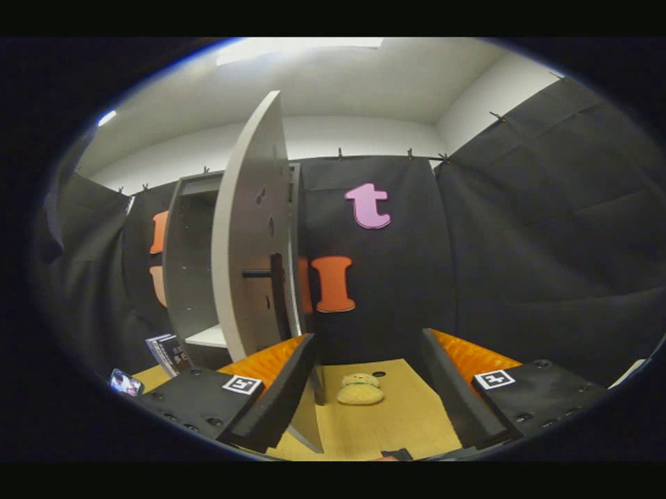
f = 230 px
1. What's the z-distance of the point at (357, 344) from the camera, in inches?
37.2 in
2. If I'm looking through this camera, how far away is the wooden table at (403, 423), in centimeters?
39.4 cm
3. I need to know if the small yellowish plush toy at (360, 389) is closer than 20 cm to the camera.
No
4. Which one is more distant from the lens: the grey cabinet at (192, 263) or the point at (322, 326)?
The point at (322, 326)
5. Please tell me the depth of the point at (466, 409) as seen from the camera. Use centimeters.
5.4 cm
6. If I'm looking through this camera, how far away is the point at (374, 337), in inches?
37.3 in
